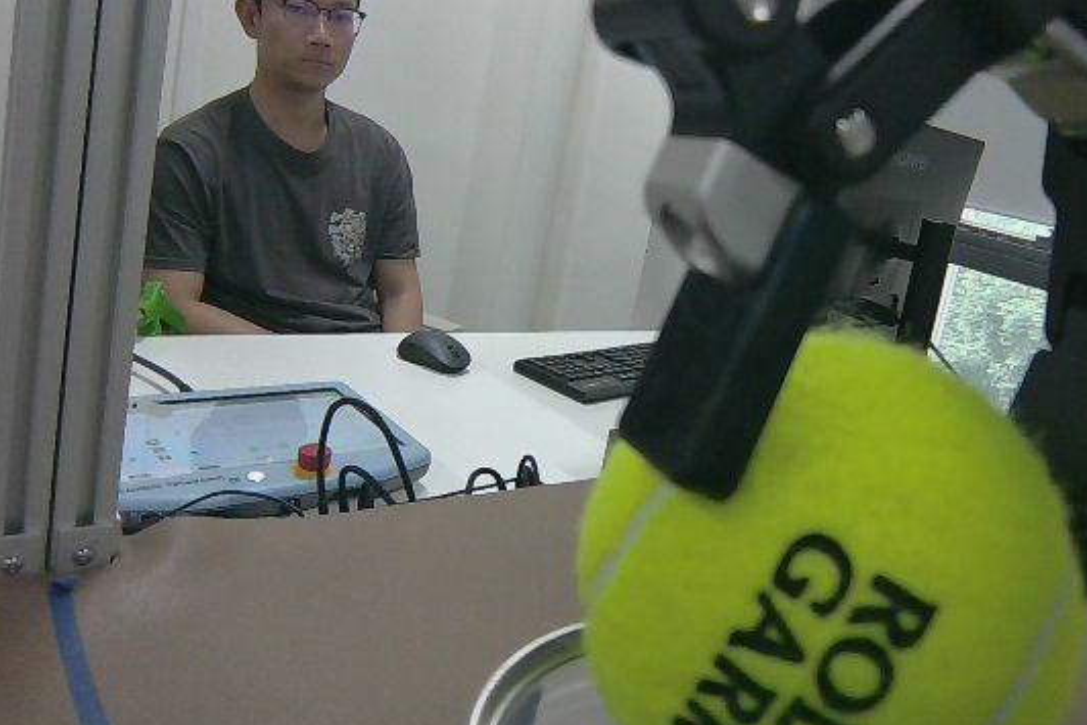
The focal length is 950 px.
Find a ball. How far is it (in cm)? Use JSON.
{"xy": [879, 603], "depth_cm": 10.9}
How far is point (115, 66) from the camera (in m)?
0.464
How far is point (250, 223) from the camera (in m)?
1.531
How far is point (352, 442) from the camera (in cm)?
92.4
